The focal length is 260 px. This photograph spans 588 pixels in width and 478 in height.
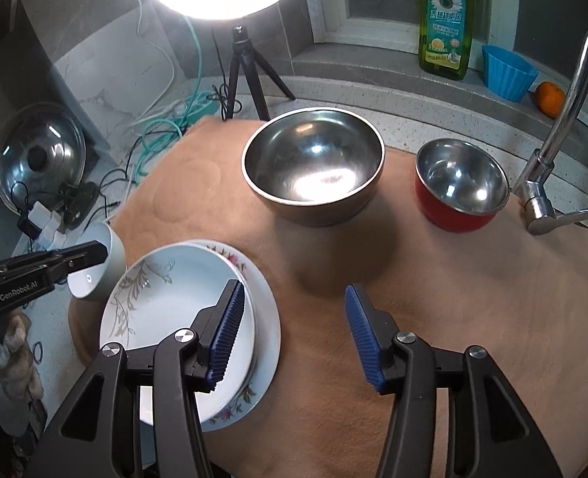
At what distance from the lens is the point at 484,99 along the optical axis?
0.28m

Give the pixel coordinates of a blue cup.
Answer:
(506, 72)

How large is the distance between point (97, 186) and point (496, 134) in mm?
858

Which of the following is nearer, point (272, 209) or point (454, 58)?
point (272, 209)

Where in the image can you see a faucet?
(556, 142)

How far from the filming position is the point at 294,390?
0.660ft

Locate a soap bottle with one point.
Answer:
(446, 22)

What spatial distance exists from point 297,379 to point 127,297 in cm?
19.9

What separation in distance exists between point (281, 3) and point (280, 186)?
362mm

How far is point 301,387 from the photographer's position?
0.662ft

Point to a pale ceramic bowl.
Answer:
[97, 275]

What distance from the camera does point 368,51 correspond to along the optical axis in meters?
0.39

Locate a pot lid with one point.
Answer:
(39, 155)

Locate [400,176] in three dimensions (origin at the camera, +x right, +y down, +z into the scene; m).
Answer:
(0.132, -0.076, 0.288)

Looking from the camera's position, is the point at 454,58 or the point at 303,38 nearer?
the point at 454,58

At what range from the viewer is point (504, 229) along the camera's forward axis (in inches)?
8.80

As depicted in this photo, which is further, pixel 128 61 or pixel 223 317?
pixel 128 61

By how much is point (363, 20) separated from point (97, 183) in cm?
72.2

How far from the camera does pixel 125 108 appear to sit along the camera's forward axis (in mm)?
462

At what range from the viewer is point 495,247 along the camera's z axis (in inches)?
8.57

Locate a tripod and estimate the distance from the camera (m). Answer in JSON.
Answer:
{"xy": [250, 78], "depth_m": 0.345}

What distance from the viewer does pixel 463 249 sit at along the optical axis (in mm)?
227

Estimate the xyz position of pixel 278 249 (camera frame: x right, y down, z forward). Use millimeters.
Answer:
(-17, 11, 271)
